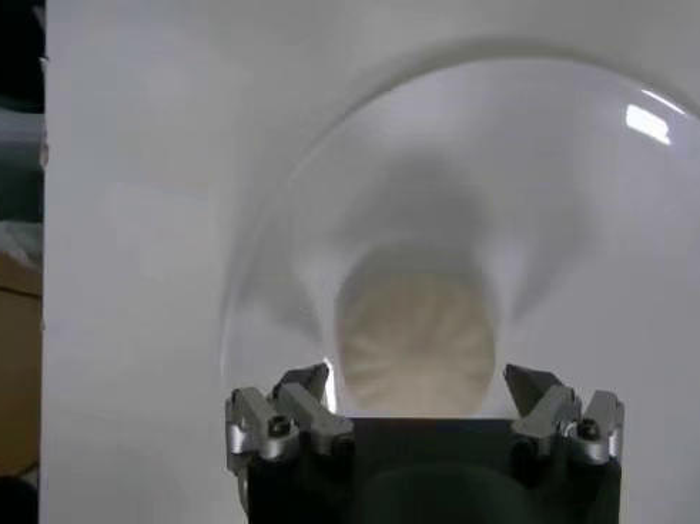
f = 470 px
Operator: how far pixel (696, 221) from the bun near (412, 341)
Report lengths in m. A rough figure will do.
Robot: Straight line: 0.17 meters.
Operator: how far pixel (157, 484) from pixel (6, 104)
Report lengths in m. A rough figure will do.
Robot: Straight line: 0.73 meters.
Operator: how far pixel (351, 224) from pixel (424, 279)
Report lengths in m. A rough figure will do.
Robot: Straight line: 0.05 meters.
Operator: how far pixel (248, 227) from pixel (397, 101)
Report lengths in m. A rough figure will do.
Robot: Straight line: 0.10 meters.
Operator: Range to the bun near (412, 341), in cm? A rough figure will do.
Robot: The depth is 26 centimeters.
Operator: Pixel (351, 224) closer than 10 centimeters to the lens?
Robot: No.
